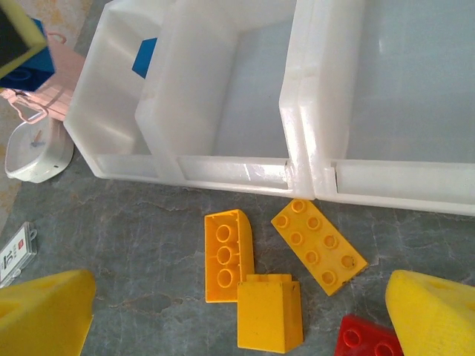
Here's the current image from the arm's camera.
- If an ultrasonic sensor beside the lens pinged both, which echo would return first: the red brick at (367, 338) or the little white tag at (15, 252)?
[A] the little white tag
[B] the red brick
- [B]
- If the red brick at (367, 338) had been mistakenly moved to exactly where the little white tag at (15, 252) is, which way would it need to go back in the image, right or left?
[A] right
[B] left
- [A]
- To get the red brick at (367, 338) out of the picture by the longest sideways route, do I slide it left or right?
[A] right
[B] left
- [B]
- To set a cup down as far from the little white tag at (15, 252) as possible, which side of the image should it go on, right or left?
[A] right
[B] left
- [A]
